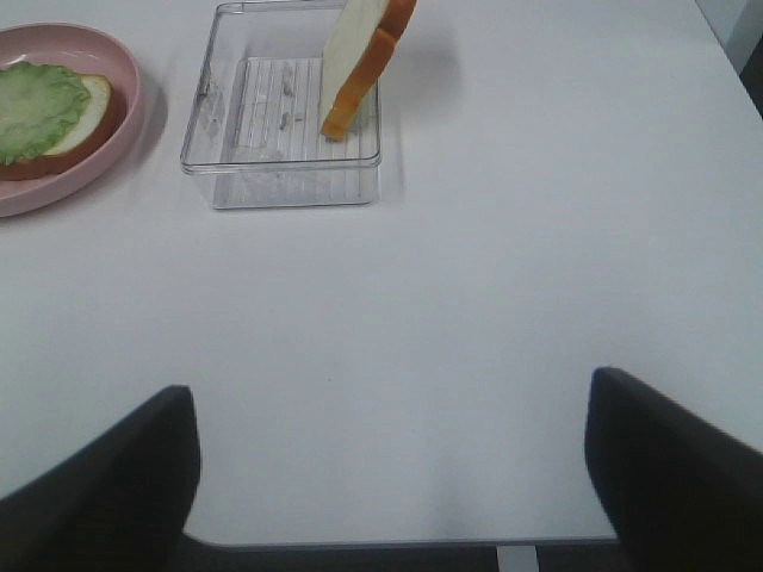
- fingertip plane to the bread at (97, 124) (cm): 36.2
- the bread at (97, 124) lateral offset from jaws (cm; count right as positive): -20.5
